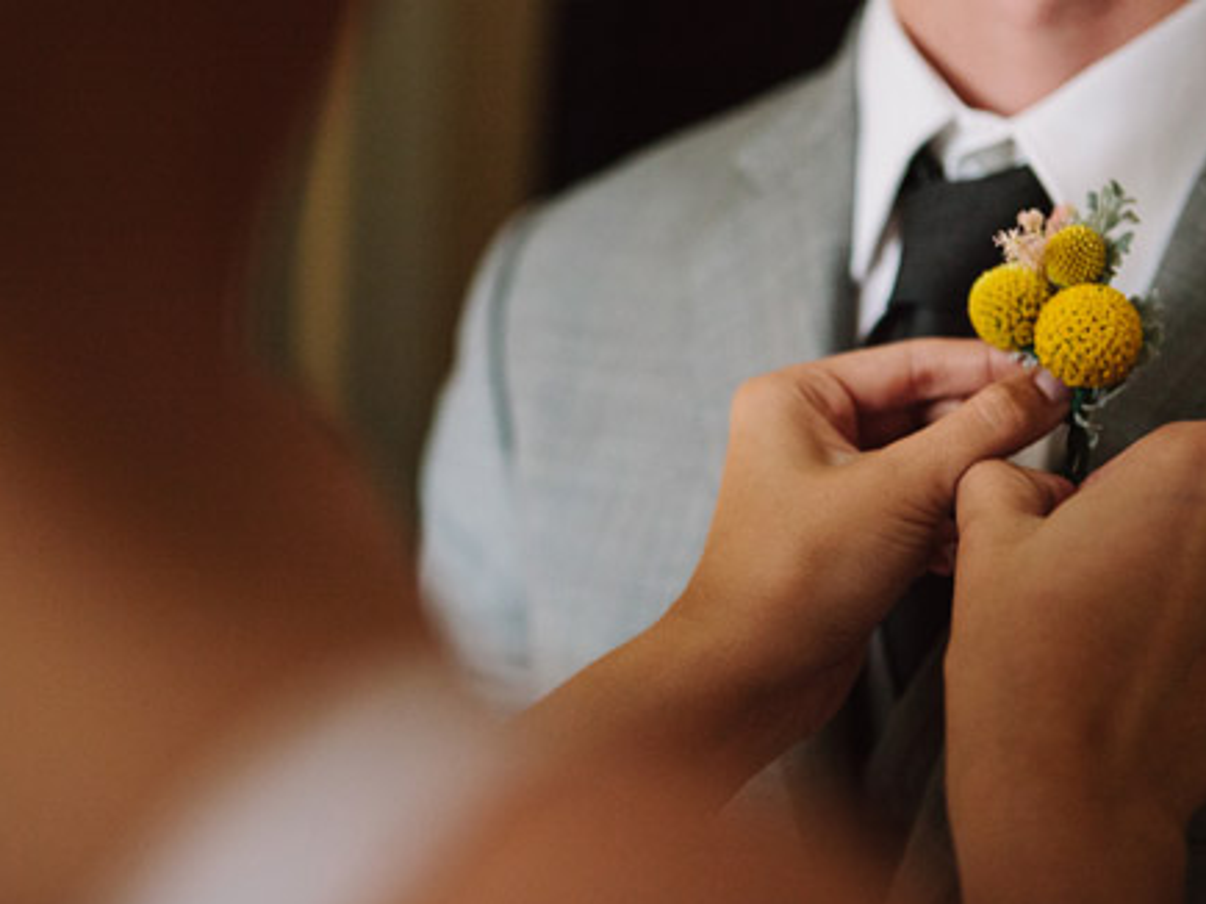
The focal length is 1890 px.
Depth estimate for the boutonniere, please. [centimetres]
47.5 cm

need width of the boutonniere
[centimetres]
4.7 cm

Looking at this picture, how long is the necktie knot? [centimetres]
6.4 cm

What's the camera depth reading for the dark gray necktie at (921,614)? [centimetres]
58.6 cm

